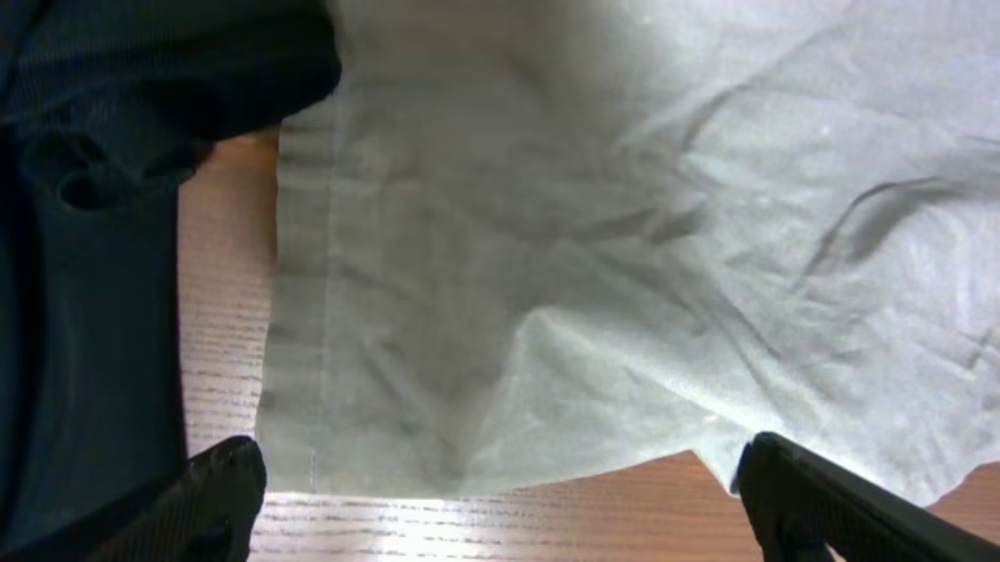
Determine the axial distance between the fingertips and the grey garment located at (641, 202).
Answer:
Approx. 13.2 cm.
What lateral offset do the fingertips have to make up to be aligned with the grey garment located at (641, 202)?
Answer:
That's 5.7 cm to the right.
